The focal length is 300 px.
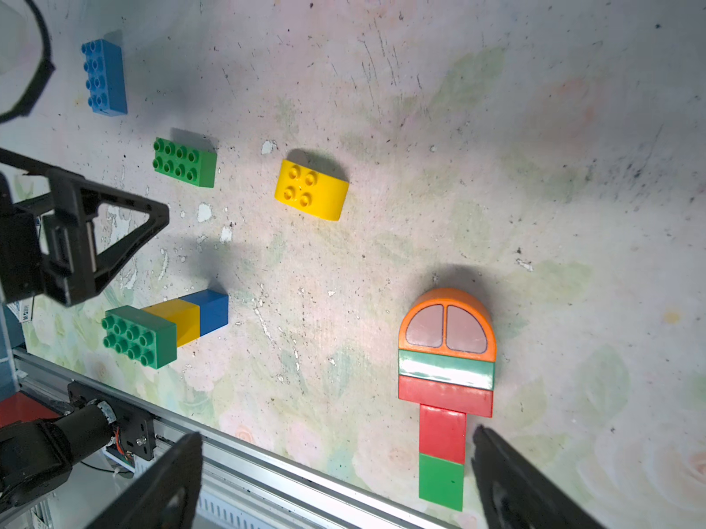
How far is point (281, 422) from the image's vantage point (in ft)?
1.02

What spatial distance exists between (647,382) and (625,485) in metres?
0.07

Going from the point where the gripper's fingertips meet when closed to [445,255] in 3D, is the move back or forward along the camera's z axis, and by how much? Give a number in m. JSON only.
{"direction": "forward", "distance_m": 0.136}

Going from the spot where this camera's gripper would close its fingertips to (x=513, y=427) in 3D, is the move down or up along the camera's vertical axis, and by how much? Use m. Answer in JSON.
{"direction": "down", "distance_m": 0.060}

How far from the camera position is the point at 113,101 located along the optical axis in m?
0.31

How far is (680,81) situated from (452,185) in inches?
4.71

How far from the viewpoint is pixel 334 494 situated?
29.9cm

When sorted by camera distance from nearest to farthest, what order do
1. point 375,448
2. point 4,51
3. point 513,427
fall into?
point 513,427 < point 375,448 < point 4,51

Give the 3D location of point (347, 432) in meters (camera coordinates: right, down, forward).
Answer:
(-0.006, 0.151, 0.282)

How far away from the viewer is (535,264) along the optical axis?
210mm

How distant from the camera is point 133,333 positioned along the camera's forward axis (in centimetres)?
22.1

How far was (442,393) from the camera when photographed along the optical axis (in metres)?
0.21

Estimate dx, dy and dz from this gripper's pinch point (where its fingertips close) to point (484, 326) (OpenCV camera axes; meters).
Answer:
(0.089, -0.016, 0.103)

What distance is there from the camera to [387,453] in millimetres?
270

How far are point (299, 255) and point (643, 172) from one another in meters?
0.24

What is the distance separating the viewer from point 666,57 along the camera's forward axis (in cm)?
17.8

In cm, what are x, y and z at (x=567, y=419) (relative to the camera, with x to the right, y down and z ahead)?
(14.7, 10.1, 21.6)

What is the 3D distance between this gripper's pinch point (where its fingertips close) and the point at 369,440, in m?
0.21

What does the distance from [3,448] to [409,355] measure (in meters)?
0.48

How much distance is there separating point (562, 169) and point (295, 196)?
0.600ft

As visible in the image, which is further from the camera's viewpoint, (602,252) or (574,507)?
(602,252)

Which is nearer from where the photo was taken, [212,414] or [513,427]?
[513,427]

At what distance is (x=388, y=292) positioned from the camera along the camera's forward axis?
24.9 cm

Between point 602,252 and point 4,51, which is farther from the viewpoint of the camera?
point 4,51

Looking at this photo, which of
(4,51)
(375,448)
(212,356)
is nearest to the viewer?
(375,448)

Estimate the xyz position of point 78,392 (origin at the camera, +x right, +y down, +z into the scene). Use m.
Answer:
(-0.444, 0.193, 0.442)

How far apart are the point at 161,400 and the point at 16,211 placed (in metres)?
0.32
